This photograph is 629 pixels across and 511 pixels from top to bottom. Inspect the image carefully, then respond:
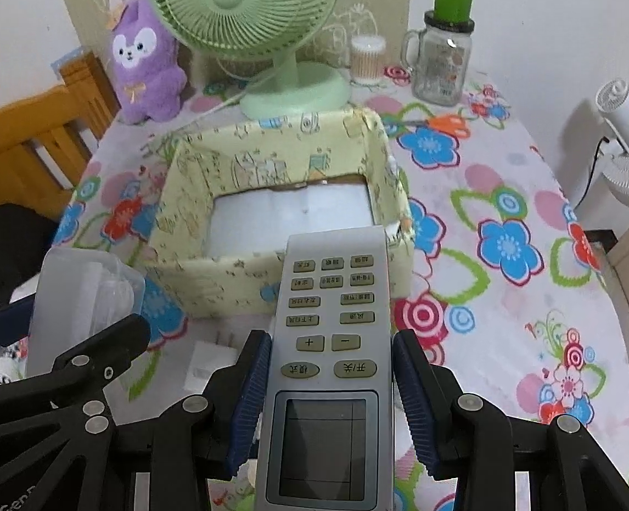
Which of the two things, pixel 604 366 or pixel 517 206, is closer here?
pixel 604 366

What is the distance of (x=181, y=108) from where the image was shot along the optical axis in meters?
0.509

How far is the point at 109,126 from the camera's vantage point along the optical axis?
0.515 m

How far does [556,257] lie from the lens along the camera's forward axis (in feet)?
0.997

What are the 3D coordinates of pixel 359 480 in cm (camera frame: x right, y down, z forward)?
(1.3, 6.7, 8.4)

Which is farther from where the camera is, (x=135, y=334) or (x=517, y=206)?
(x=517, y=206)

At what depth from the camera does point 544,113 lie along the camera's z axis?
1.953 feet

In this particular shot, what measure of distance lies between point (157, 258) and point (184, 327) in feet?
0.313

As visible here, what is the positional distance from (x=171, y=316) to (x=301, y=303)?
0.235m

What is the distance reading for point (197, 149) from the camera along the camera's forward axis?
1.023ft

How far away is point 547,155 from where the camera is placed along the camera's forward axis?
0.703 metres

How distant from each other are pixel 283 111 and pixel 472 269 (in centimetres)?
32.6

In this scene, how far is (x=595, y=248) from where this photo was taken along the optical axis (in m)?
1.077

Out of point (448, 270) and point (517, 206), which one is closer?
point (448, 270)

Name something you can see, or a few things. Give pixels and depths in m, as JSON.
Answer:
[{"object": "yellow storage box", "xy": [203, 281], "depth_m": 0.238}, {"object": "white plug", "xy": [209, 361], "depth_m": 0.260}, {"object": "grey remote control", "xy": [327, 372], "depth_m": 0.108}, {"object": "floral tablecloth", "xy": [500, 207], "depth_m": 0.345}]

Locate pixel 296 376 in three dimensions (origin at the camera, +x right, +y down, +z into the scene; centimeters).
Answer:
(-0.6, 4.1, 11.0)

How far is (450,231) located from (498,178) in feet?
0.385

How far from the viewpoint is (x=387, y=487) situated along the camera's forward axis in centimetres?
8.1
